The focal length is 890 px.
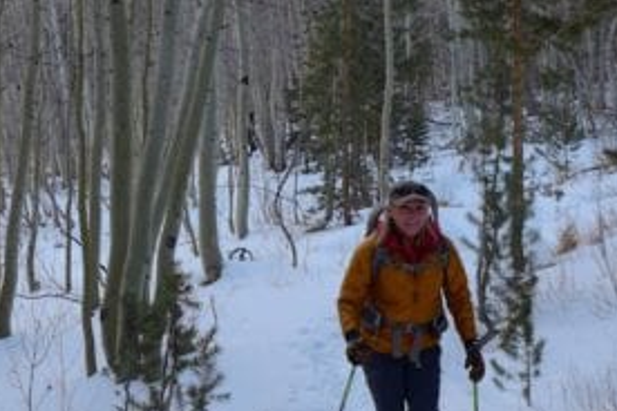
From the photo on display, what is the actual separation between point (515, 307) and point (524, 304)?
0.41 metres

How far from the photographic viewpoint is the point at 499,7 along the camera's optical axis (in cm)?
1064

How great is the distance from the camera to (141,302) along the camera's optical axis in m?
6.32

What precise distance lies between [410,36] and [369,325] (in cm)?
1952

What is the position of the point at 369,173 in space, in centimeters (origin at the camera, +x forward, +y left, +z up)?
(2286, -157, 85)

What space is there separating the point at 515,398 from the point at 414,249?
9.83ft

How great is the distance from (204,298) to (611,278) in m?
4.97

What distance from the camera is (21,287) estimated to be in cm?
1618

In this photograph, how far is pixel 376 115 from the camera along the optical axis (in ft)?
70.7

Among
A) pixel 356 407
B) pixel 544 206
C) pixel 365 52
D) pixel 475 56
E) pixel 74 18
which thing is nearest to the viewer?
pixel 356 407

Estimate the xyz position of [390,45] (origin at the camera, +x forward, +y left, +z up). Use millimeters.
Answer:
(16434, -1516, 2988)

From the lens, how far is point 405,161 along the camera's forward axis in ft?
79.3

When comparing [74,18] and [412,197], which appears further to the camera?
[74,18]

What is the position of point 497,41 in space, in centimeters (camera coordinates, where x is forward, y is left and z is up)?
(1036, -221, 193)

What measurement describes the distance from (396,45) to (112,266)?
59.9 ft

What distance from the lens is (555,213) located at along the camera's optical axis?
14604 mm

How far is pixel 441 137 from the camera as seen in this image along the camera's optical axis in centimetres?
3061

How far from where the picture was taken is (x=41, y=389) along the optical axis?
7.32 meters

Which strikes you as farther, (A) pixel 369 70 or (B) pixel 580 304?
(A) pixel 369 70

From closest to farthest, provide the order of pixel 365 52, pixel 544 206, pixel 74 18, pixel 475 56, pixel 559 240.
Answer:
pixel 74 18, pixel 559 240, pixel 544 206, pixel 365 52, pixel 475 56

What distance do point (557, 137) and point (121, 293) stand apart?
567 inches

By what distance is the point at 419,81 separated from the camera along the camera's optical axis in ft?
83.0

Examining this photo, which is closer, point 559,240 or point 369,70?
point 559,240
